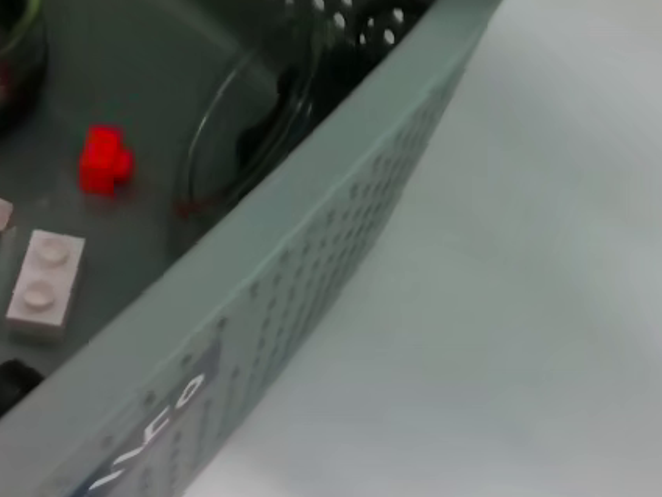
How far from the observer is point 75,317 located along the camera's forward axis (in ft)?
0.976

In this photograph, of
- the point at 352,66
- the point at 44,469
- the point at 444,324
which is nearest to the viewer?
the point at 44,469

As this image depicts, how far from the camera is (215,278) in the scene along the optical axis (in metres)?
0.143

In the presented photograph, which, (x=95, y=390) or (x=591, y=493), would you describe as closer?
(x=95, y=390)

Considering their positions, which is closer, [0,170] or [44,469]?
[44,469]

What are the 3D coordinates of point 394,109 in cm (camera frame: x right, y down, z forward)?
(1.1, -2.4, 16.7)

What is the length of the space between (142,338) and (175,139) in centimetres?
21.1

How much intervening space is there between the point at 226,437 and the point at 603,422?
130 mm

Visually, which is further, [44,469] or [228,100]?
[228,100]

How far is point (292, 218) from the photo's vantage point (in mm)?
151

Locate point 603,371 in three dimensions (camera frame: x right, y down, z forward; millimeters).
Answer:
(95, 43, 325)

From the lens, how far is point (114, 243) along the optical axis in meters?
0.313

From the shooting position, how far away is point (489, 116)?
1.234ft

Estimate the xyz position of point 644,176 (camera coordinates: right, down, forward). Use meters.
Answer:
(0.125, -0.029, 0.376)

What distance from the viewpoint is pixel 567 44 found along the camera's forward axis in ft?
1.331

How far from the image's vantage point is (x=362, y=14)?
29.8cm

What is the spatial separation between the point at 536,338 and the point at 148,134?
0.153 m

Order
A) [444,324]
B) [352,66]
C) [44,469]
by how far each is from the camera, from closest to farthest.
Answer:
1. [44,469]
2. [352,66]
3. [444,324]

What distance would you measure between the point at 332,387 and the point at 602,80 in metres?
0.189

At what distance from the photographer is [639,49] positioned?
1.356 ft

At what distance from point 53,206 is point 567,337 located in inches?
7.06

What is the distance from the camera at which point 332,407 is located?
0.982 feet

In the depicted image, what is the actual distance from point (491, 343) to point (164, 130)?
0.137 meters
